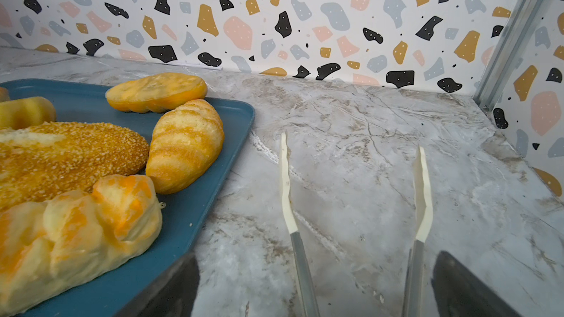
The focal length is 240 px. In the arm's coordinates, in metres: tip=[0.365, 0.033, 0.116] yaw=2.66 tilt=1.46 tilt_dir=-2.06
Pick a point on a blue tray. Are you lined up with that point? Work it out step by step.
Blue tray: pixel (65, 316)
Spot straight below the gripper: below the image
Offset right in the image ≈ -0.155 m
Offset up in the image ≈ 0.018 m
Image right, in the arm's axes = (cos(yaw), sin(yaw)) = (cos(2.66), sin(2.66)) = (-0.886, 0.463)
Image up, in the arm's axes = (-sin(yaw), cos(yaw)) = (-0.463, -0.886)
Move = offset right × image right + offset up × image up = -0.155 × (-0.886, 0.463) + 0.018 × (-0.463, -0.886) = (0.129, -0.088) m
Goal = tip + move = (0.365, 0.033) + (0.129, -0.088) = (0.494, -0.055) m
Distance to move = √(0.129² + (-0.088)²) = 0.156 m
Lined up (within 0.02 m)? 0.156 ≥ 0.02, so no
